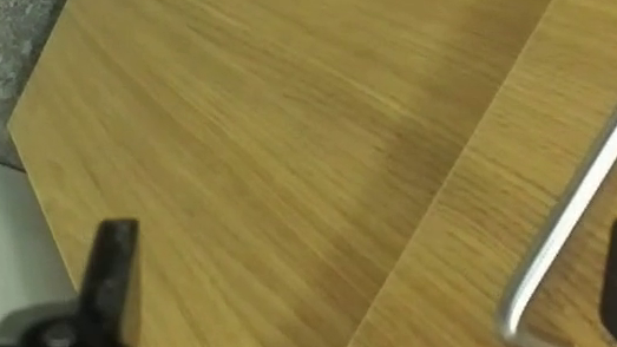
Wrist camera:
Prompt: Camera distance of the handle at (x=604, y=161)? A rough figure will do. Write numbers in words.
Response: Twenty-three centimetres.

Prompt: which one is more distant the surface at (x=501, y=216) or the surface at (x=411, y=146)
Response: The surface at (x=411, y=146).

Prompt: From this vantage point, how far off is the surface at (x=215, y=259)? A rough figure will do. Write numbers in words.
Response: Forty-four centimetres.

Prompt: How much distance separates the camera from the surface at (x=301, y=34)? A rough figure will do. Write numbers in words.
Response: Forty-four centimetres.

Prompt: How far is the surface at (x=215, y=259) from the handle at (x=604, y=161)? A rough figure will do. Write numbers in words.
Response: Twenty-four centimetres.

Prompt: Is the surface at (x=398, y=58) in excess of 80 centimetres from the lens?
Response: Nope.

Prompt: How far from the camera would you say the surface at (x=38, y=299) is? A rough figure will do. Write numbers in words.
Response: Sixty-eight centimetres.

